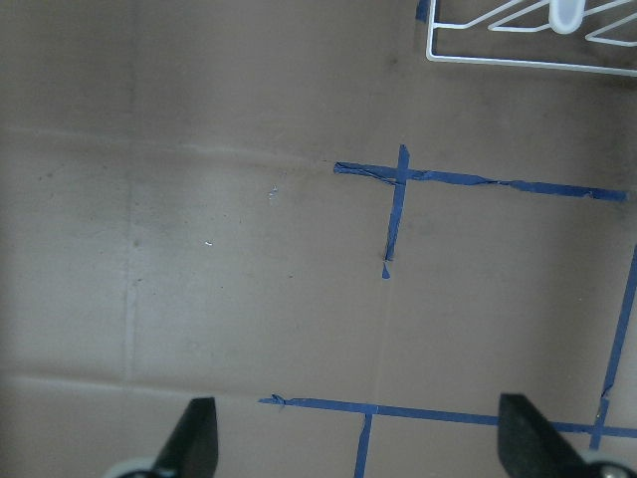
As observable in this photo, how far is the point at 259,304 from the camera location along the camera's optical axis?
0.457 metres

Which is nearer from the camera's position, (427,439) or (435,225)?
(435,225)

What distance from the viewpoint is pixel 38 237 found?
445 mm

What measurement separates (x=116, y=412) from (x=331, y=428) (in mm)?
223

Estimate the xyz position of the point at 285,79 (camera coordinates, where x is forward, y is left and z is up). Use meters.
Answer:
(0.419, 0.032, 0.145)

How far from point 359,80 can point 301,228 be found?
146mm

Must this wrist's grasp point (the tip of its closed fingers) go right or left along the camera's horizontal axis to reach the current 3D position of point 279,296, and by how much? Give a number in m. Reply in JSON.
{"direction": "left", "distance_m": 0.053}

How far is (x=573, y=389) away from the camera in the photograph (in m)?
0.472

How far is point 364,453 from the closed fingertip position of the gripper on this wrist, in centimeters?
36.7

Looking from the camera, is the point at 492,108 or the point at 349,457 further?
the point at 349,457

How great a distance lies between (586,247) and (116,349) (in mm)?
473

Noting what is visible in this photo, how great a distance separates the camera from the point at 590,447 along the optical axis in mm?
483

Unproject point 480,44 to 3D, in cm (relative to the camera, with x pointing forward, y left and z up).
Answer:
(41.2, -14.2, 17.4)

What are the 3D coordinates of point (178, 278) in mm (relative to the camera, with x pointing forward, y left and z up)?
(452, 139, -38)

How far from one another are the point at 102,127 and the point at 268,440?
35.0cm

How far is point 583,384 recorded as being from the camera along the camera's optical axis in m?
0.471

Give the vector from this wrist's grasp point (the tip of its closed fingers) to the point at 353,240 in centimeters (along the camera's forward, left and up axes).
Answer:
(28.5, -2.0, 5.6)

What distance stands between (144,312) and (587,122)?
458mm

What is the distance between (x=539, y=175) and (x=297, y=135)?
230mm

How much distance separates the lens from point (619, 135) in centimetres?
42.7

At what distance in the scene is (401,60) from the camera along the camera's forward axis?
416 millimetres

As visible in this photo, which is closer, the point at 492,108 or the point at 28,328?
the point at 492,108

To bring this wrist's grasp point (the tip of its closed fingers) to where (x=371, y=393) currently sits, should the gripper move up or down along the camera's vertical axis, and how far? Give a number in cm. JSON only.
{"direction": "down", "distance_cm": 10.1}

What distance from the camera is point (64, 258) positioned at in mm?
449

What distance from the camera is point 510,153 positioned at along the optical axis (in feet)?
1.411
